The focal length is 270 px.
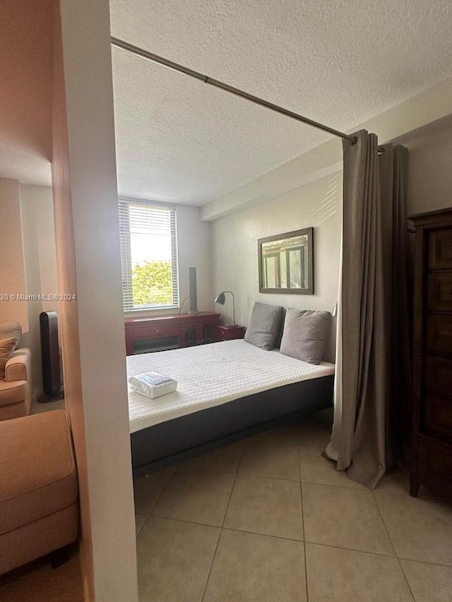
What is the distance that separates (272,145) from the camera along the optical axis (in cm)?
232

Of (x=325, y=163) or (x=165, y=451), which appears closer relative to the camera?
(x=165, y=451)

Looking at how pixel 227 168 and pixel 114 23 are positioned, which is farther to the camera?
pixel 227 168

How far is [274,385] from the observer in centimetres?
195

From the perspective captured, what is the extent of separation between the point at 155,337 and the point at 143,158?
2.11m

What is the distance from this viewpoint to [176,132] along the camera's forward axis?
6.83 feet

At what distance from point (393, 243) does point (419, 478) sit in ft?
4.81

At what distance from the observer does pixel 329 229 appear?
253 centimetres

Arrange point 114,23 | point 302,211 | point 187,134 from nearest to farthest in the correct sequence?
point 114,23, point 187,134, point 302,211

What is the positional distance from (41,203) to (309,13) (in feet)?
10.3

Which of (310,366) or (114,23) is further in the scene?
(310,366)

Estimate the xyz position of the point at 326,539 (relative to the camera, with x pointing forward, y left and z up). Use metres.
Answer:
(1.41, -0.52, -1.22)

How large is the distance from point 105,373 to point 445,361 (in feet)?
5.49

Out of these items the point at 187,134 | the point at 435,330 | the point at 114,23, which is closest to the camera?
the point at 114,23

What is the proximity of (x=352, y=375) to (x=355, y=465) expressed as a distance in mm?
613

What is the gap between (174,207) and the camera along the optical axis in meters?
4.08

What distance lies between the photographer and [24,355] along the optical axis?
263 cm

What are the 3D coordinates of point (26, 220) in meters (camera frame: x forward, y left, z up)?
(3.06, 2.22, 0.90)

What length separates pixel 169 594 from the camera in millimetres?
1181

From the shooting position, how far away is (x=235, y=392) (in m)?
1.81

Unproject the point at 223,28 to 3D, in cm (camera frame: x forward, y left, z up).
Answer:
(123, 1, 125)

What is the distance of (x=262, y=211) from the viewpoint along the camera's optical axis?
10.8ft

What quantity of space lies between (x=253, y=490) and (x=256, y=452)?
1.35 feet
